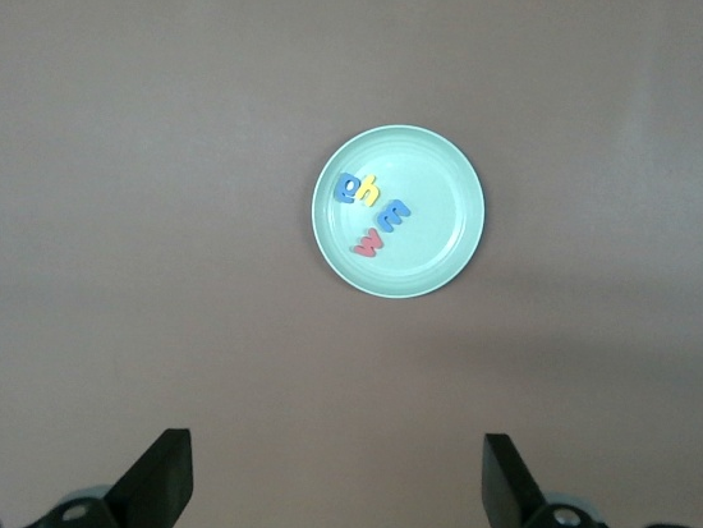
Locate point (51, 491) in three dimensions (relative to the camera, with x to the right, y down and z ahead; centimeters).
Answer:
(-40.4, 30.7, 67.5)

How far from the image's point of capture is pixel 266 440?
0.64 metres

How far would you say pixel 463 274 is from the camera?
0.60 m

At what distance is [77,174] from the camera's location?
62.3 centimetres

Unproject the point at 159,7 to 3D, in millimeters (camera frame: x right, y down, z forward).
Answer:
(-227, -304, 594)

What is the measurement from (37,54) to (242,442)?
54.2 centimetres

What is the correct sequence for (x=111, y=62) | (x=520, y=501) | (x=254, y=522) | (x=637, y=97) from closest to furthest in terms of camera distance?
(x=520, y=501) → (x=637, y=97) → (x=111, y=62) → (x=254, y=522)

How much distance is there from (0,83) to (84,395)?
402 mm

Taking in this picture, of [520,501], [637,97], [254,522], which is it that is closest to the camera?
[520,501]

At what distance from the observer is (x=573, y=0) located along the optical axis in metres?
0.56

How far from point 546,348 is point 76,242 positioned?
23.76 inches

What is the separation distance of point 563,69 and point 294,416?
1.750ft

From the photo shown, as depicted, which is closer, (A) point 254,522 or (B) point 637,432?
(B) point 637,432

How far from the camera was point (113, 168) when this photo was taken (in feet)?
2.03

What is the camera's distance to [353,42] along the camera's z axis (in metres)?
0.58

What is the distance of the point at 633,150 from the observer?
22.43 inches

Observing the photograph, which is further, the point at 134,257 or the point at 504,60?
the point at 134,257

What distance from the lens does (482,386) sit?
0.61 meters

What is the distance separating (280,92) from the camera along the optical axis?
59.4cm

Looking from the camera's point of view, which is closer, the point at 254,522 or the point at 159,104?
the point at 159,104

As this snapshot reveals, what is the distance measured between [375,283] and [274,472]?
287 mm

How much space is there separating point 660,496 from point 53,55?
3.071 ft

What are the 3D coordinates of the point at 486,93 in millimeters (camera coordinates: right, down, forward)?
(158, -199, 576)
